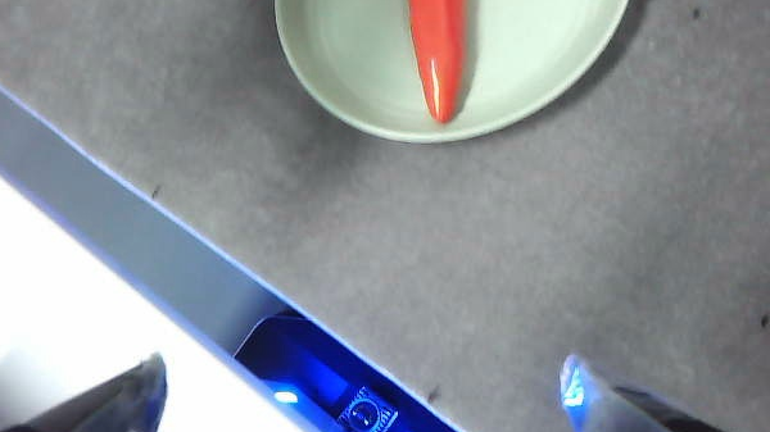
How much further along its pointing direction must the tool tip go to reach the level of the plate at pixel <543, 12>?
23.7 centimeters
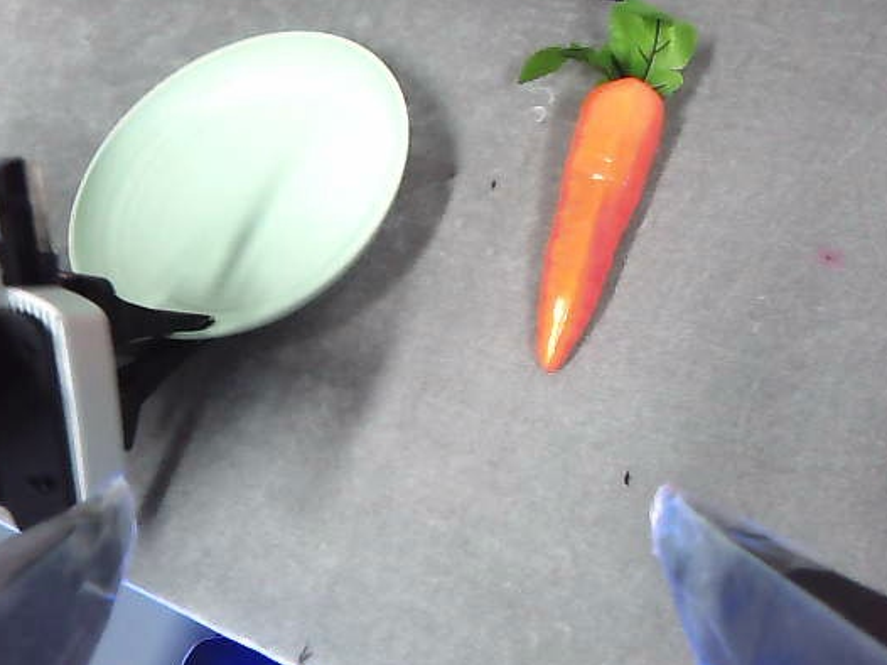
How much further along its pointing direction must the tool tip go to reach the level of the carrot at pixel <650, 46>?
27.7 centimeters
